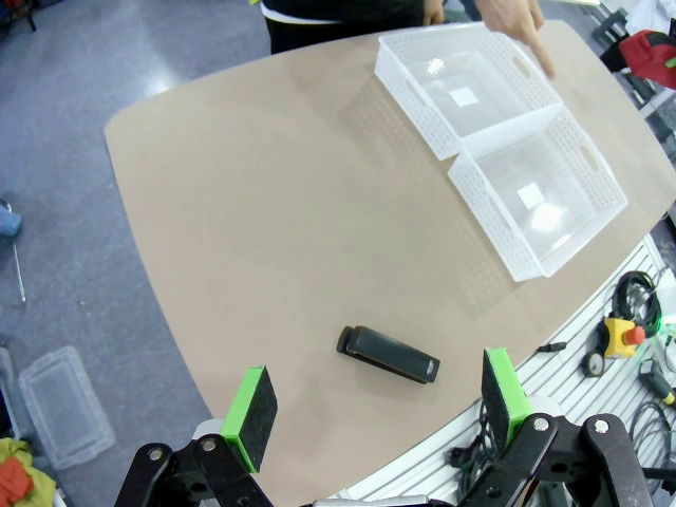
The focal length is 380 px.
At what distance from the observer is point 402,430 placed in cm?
43.2

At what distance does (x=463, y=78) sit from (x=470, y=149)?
0.687 ft

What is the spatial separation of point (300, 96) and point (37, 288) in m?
1.391

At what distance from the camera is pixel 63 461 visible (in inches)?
40.45

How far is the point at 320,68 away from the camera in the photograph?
571 millimetres

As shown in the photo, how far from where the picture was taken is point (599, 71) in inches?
30.99

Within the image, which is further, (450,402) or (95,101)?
(95,101)

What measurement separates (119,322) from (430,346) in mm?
1220

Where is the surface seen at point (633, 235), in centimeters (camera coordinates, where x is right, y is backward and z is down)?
(59.9, -61.9, -5.1)

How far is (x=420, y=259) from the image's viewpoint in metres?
0.504

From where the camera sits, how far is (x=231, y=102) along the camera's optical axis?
519mm

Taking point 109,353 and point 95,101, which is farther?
point 95,101

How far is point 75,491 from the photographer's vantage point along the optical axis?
3.287ft

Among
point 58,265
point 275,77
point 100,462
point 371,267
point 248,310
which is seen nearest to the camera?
point 248,310

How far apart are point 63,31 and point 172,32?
0.812m

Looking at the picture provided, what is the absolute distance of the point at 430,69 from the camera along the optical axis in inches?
24.27

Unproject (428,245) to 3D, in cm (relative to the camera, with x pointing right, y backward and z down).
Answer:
(12.1, -51.2, -1.9)

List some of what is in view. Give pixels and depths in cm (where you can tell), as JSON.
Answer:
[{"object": "red pouch", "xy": [648, 51]}, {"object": "tan table", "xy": [244, 201], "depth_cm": 47.9}, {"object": "yellow emergency-stop button", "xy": [620, 336], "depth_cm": 63.3}, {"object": "black stapler", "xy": [386, 357], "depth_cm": 41.0}]
